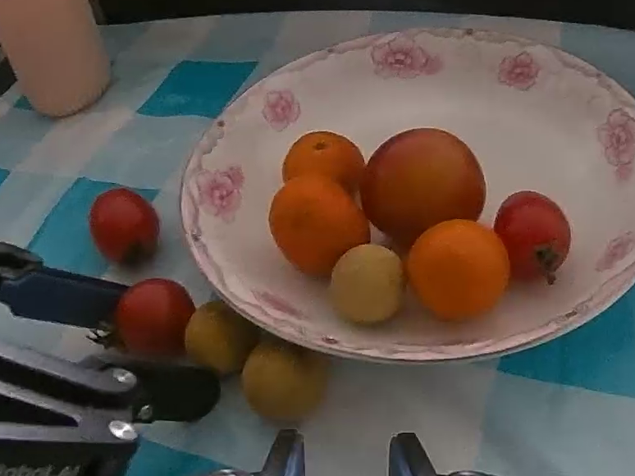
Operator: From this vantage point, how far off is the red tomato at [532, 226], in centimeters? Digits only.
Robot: 18.9
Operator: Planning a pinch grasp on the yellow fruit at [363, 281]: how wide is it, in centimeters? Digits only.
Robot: 2.3
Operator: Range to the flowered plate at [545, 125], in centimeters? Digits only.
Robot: 24.8
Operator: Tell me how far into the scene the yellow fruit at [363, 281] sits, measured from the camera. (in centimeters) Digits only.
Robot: 19.0
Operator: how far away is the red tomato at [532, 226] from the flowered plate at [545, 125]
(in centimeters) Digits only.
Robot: 8.3
